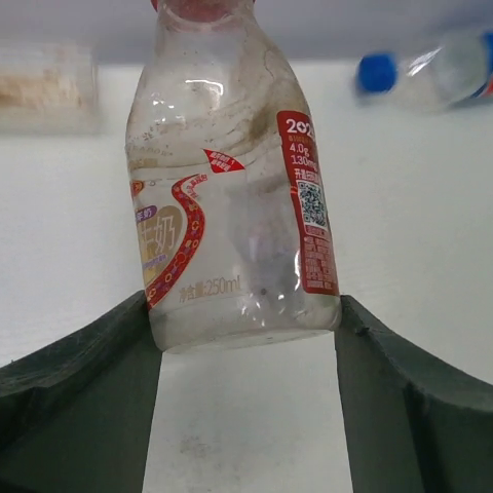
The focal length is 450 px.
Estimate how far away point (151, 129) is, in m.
0.131
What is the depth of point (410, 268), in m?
0.343
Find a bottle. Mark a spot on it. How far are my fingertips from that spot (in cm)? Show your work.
Where the fingertips would meet: pixel (247, 302), depth ≈ 14.9 cm
Bottle: pixel (221, 138), depth ≈ 12.7 cm
Forward = object depth − fingertip depth = 12.7 − 14.9 = -2.2 cm
Right of the fingertips ≈ -0.7 cm
Down from the fingertips ≈ -4.9 cm
Total distance = √(forward² + right² + down²) = √((-2.2)² + (-0.7)² + (-4.9)²) = 5.4 cm
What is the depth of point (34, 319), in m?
0.256
